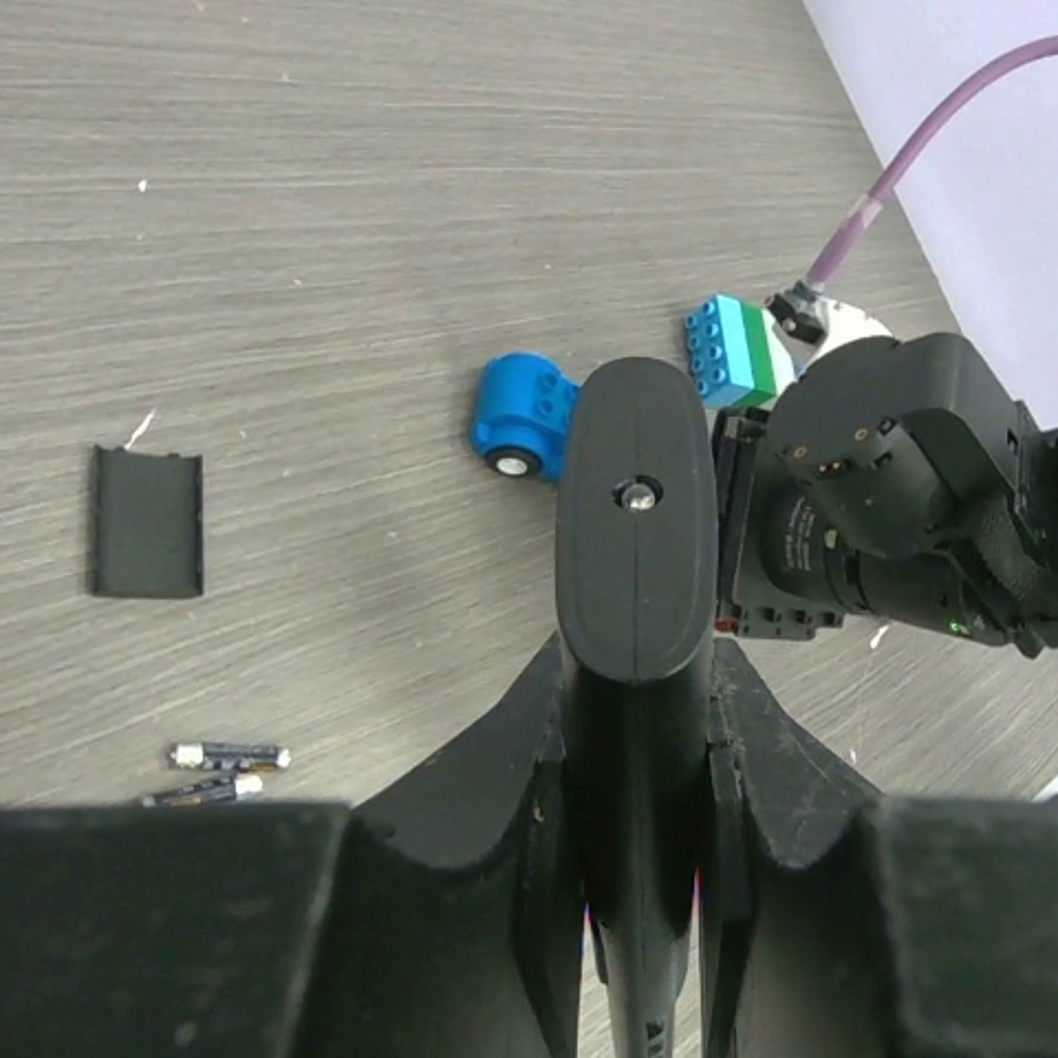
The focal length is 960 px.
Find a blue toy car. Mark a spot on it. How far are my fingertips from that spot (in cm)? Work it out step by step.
Where the fingertips would meet: at (634, 649), depth: about 14.9 cm
Blue toy car: at (527, 395), depth: about 47.5 cm
Forward = object depth - fingertip depth = 47.5 - 14.9 = 32.6 cm
Right of the fingertips: about -6.0 cm
Down from the fingertips: about -8.6 cm
Total distance = sqrt(forward^2 + right^2 + down^2) = sqrt(32.6^2 + (-6.0)^2 + (-8.6)^2) = 34.2 cm
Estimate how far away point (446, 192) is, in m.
0.537
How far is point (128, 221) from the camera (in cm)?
41.9
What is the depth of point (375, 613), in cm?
42.8
